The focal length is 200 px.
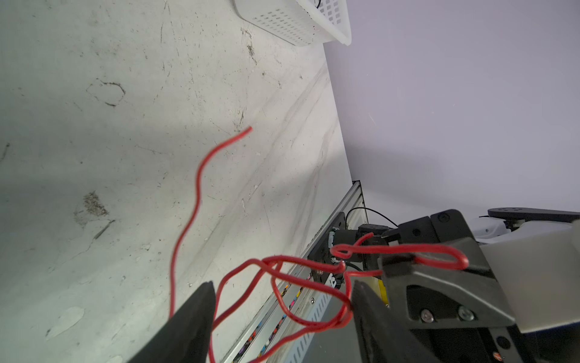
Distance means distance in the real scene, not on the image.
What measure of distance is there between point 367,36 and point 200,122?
1.913ft

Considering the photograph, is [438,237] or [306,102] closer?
[438,237]

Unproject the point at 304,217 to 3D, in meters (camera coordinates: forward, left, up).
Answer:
(0.388, -0.038, -0.069)

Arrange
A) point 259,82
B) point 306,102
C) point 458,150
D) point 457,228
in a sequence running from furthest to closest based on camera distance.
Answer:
point 458,150, point 306,102, point 259,82, point 457,228

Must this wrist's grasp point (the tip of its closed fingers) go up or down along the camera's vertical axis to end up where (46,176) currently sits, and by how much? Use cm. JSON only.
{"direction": "up", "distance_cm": 5.2}

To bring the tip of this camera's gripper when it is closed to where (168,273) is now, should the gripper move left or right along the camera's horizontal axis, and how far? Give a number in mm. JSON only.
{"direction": "left", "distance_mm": 105}

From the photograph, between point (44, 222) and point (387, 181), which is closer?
point (44, 222)

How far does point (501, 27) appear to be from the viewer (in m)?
0.449

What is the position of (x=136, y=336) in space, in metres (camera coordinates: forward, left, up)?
(0.161, 0.117, -0.116)

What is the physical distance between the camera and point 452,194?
1.924 ft

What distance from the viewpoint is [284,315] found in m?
0.317

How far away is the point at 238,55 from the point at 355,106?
468 mm

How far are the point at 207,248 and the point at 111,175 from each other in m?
0.107

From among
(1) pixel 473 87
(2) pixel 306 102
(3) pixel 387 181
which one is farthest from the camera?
(3) pixel 387 181

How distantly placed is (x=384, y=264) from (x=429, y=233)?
0.282ft

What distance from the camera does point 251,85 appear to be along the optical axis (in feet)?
1.010

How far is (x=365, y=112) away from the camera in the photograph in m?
0.642

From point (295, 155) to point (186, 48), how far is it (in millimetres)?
225

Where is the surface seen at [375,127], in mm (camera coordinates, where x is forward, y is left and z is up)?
(640, -284, 151)

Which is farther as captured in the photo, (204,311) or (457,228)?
(457,228)

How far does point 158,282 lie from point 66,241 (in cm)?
7.1

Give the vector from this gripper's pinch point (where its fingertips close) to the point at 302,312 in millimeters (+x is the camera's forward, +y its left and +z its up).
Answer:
(258, -31, -164)

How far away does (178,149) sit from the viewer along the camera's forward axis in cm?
20.7

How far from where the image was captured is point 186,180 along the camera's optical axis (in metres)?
0.210

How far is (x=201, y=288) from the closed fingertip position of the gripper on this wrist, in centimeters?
3.6

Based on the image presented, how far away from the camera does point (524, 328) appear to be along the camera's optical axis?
0.370 ft

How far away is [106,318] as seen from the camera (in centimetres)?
14.8
